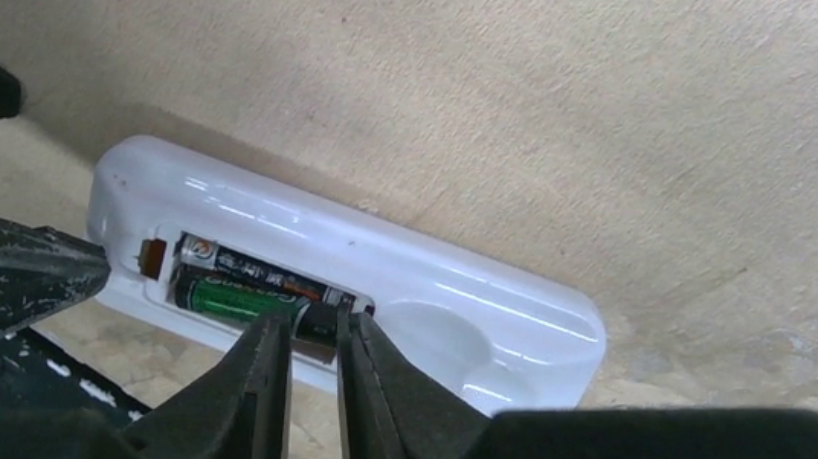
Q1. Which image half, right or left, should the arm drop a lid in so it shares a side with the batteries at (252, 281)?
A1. left

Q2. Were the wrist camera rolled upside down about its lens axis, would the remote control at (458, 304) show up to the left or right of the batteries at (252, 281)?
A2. left

